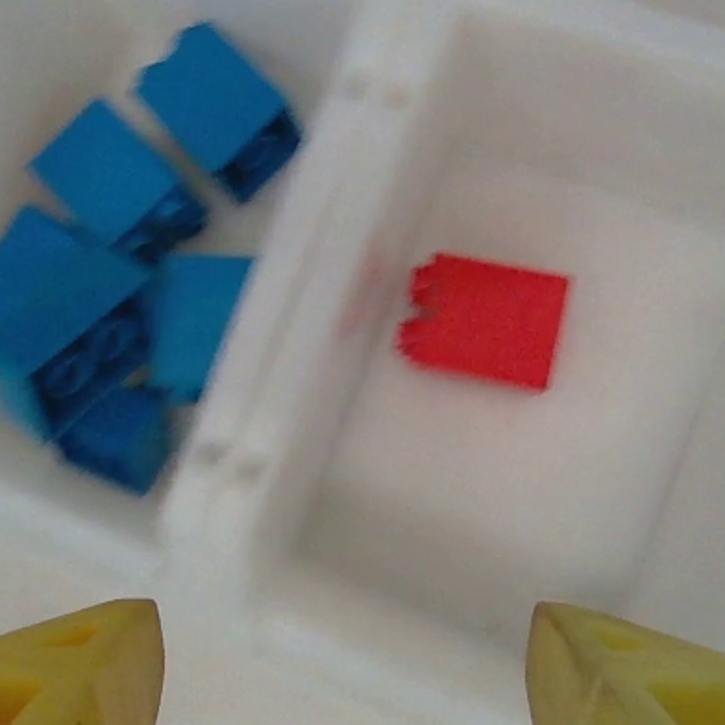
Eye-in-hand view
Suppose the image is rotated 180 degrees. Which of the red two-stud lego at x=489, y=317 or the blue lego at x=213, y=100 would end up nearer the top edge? the red two-stud lego
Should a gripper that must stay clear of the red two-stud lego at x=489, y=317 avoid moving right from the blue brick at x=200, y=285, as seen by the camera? yes
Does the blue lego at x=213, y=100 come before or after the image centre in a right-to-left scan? after
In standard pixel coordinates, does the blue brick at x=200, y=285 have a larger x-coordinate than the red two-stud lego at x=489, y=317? no
